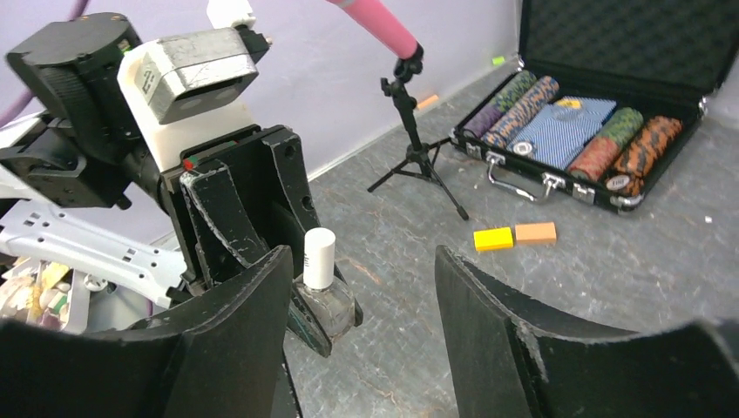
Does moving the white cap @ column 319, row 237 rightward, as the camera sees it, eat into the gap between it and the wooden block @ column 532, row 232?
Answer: Yes
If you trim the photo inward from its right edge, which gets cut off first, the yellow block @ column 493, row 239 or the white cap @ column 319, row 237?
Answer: The yellow block
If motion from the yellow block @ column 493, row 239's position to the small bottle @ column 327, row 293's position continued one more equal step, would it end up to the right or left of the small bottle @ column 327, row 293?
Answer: Left
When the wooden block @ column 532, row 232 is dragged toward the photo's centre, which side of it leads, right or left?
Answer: Left
